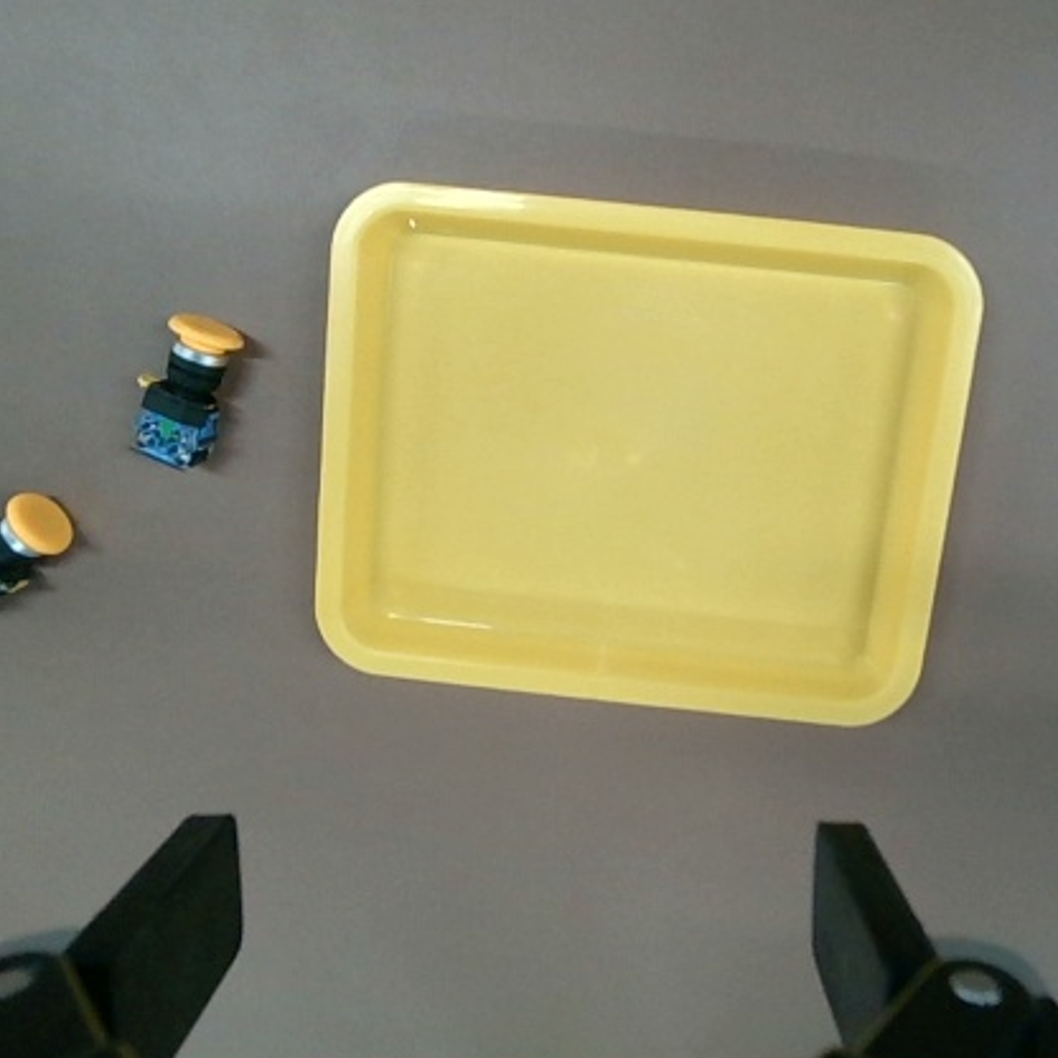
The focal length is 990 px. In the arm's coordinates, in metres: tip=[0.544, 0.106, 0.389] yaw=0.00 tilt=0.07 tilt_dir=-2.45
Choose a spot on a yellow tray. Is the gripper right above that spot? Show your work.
Yellow tray: pixel (639, 446)
Where the gripper would land: (615, 481)
Error right in the image ≈ 0.013 m
Error up in the image ≈ 0.020 m
Image right, in the arm's axes = (cos(yaw), sin(yaw)) = (cos(0.00), sin(0.00)) = (1.000, 0.000)
Image up, in the arm's axes = (-sin(yaw), cos(yaw)) = (0.000, 1.000)
Move = error right × image right + error up × image up = 0.013 × (1.000, 0.000) + 0.020 × (0.000, 1.000) = (0.013, 0.020) m
Target = tip + move = (0.544, 0.106) + (0.013, 0.020) = (0.557, 0.126) m
Length of the move = √(0.013² + 0.020²) = 0.024 m
Lined up (within 0.02 m)? 0.024 ≥ 0.02, so no
